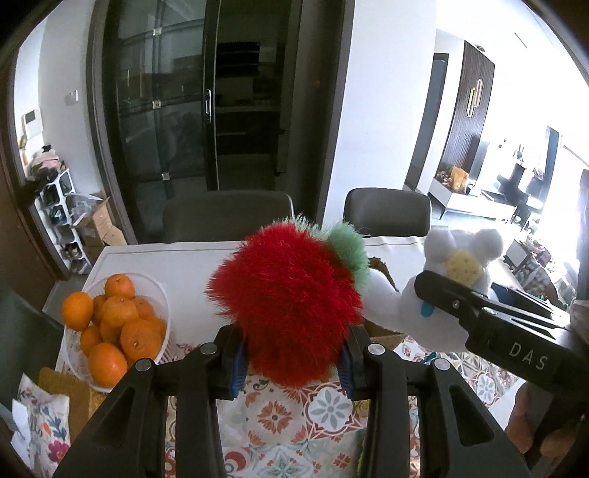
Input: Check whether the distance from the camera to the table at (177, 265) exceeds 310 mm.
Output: Yes
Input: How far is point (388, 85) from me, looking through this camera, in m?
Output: Roughly 1.002 m from the viewpoint.
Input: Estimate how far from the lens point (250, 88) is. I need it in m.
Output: Around 2.503 m.
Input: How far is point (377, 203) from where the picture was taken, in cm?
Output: Somewhere near 68.7 cm.
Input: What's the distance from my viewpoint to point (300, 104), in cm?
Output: Roughly 125.8 cm from the viewpoint.
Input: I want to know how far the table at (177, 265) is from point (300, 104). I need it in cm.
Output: Roughly 128.1 cm in a straight line.
